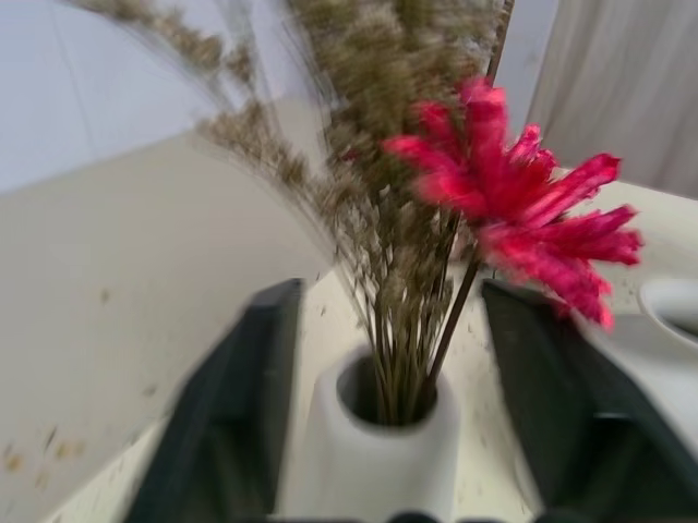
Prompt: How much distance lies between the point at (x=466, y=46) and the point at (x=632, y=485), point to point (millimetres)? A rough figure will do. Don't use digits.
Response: ninety millimetres

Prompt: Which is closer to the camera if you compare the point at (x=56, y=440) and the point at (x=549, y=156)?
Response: the point at (x=549, y=156)

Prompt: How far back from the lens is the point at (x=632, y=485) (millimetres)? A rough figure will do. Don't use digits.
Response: sixty-seven millimetres

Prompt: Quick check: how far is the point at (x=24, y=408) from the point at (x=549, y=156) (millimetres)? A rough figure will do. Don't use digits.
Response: three hundred thirty-one millimetres

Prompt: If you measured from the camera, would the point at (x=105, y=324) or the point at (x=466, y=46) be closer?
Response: the point at (x=466, y=46)

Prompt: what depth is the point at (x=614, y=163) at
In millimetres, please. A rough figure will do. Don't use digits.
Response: ninety-two millimetres

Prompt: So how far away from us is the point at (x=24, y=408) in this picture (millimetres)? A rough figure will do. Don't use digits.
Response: two hundred seventy-four millimetres

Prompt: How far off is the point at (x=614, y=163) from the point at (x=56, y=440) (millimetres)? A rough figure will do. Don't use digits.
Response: three hundred fourteen millimetres

